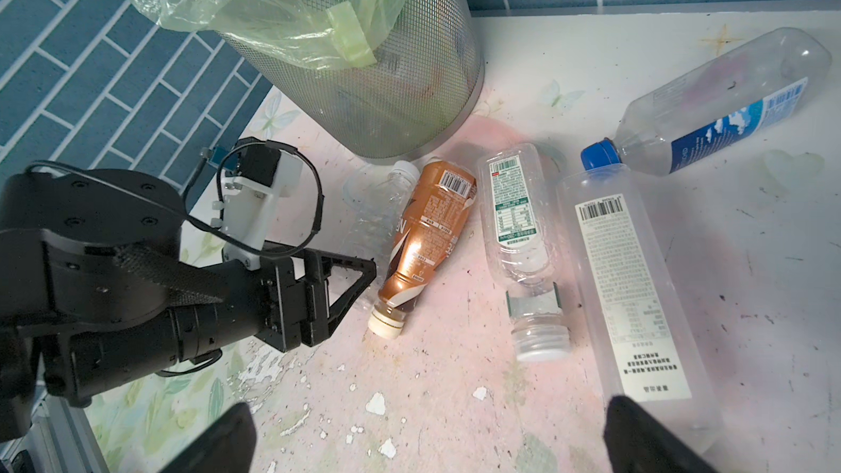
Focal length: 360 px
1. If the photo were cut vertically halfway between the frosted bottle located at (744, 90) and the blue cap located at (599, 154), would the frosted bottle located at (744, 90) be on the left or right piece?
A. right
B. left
A.
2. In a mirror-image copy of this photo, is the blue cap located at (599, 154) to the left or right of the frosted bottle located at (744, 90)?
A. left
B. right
B.
